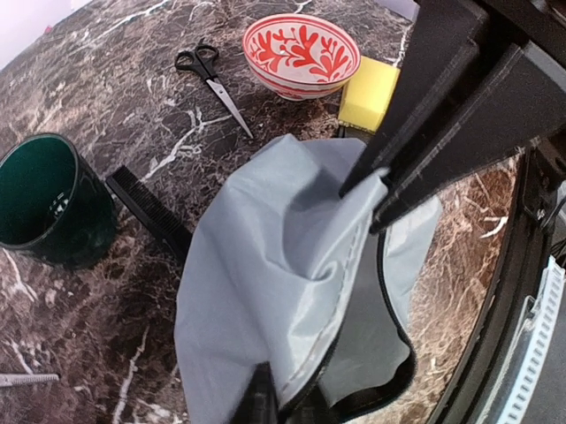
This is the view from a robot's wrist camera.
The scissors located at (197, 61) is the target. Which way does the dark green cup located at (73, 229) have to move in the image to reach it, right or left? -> Right.
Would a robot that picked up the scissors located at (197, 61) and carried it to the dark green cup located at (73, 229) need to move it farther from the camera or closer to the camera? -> Closer.
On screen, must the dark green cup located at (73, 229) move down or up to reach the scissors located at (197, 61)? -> Up.
